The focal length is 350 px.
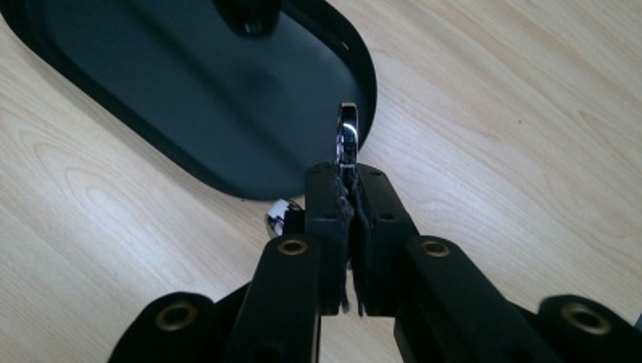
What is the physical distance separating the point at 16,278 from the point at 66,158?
0.089 meters

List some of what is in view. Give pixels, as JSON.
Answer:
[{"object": "chrome ring", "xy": [347, 136]}]

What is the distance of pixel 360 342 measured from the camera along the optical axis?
250 millimetres

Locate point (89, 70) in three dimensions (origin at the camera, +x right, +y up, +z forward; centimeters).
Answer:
(-17.5, 8.4, 25.9)

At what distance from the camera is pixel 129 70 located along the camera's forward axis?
26.1 centimetres

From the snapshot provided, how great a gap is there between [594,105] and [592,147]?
3.6 centimetres

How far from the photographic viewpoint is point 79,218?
0.247 m

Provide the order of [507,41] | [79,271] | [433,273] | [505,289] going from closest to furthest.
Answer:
1. [433,273]
2. [79,271]
3. [505,289]
4. [507,41]

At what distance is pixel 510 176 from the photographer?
0.275 meters

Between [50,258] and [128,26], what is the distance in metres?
0.181

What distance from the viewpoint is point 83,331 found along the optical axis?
0.778 ft

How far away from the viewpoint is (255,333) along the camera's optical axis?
0.169 feet

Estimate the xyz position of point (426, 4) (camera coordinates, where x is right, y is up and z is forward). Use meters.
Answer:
(0.087, 0.146, 0.289)

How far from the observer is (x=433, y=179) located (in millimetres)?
270

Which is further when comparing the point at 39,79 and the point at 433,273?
the point at 39,79

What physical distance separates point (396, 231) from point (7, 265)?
0.950ft

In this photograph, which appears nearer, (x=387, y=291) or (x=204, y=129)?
(x=387, y=291)

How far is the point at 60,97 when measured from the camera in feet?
0.842
